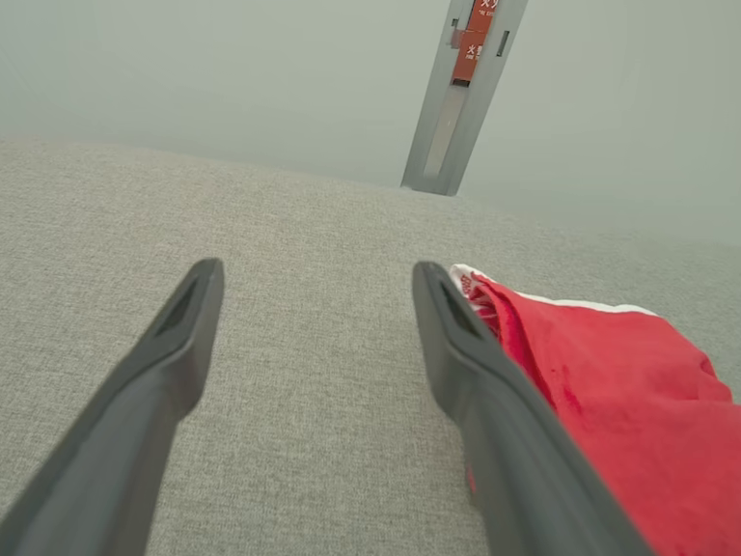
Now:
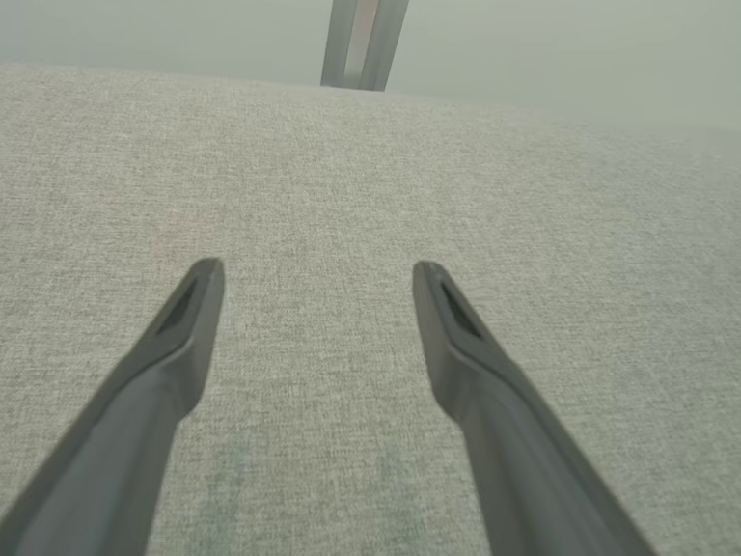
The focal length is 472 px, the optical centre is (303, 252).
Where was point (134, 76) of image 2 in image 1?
[272, 172]
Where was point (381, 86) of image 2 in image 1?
[454, 190]
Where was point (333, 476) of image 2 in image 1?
[412, 442]
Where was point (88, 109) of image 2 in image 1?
[244, 194]
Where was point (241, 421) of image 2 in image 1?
[355, 401]
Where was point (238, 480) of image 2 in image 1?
[354, 433]
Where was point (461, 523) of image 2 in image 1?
hidden
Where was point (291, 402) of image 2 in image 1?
[387, 396]
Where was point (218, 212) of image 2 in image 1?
[337, 273]
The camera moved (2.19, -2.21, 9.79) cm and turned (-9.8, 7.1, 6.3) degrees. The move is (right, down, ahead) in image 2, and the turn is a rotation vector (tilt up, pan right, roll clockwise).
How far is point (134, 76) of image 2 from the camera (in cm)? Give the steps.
Same point in image 1: (272, 172)
Lens distortion: small
Without the rotation = (272, 172) rotated by (9.8, -7.1, -6.3) degrees = (196, 91)
Parallax in x = 196 - 134 = 62 px
Pixels from centre = 196 - 303 = -107 px
Depth = (focal length × move right - pixels from centre × move ahead) / parallax = (472 × 2.19 - (-107) × 9.79) / 62 = (1033.68 - (-1047.53)) / 62 = 2081.21 / 62 = 33.6 cm
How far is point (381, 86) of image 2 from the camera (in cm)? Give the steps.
Same point in image 1: (454, 190)
Lens distortion: small
Without the rotation = (454, 190) rotated by (9.8, -7.1, -6.3) degrees = (384, 95)
Parallax in y = 95 - 86 = 9 px, too small to triangulate
Estimated depth ≈ 68.5 cm
